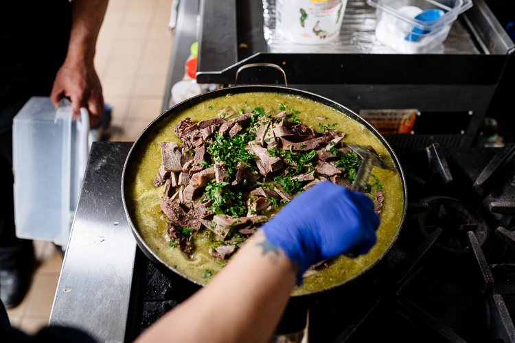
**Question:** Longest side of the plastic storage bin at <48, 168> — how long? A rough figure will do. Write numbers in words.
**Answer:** Twenty-nine centimetres.

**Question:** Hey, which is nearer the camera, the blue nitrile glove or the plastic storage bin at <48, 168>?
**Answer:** The blue nitrile glove.

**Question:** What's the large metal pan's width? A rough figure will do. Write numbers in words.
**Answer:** Forty-four centimetres.

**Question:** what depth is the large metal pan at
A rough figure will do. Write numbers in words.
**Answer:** Ninety-six centimetres.

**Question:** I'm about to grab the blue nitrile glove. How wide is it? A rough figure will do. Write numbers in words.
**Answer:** Nine centimetres.

